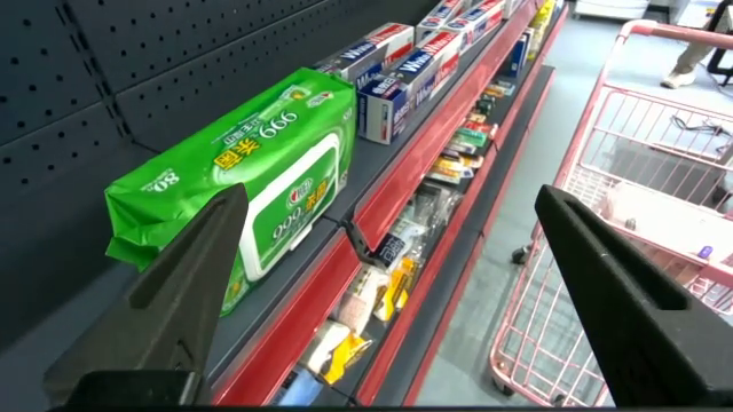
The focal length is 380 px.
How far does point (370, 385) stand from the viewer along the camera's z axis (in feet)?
2.137

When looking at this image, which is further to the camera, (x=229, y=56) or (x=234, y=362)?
(x=229, y=56)

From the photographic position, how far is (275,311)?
0.274 metres

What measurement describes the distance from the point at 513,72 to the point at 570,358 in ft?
3.239

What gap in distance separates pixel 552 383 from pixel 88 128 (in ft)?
3.766

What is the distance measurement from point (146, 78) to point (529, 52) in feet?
4.600

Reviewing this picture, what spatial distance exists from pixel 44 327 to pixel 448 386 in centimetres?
103.5

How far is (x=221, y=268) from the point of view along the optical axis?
0.104 m

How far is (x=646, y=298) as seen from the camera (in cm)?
8.2

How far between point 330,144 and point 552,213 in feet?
0.634

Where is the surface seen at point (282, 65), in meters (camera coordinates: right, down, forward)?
(-0.141, -0.254, 0.650)

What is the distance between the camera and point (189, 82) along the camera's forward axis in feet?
1.667

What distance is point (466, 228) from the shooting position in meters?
1.346

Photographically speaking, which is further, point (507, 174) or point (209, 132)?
point (507, 174)

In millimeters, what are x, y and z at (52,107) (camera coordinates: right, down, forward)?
(-316, -108, 382)

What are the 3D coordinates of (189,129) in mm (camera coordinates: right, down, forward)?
(-225, -108, 489)

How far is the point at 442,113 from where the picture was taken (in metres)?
0.483

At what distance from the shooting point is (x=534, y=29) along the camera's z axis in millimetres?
1381

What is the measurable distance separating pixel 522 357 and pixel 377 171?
3.274ft

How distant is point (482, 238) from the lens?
137.1 centimetres

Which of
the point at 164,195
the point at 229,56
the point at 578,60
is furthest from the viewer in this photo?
the point at 578,60

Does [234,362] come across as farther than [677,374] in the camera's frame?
Yes

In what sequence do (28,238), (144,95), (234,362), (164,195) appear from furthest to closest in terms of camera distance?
(144,95), (28,238), (234,362), (164,195)
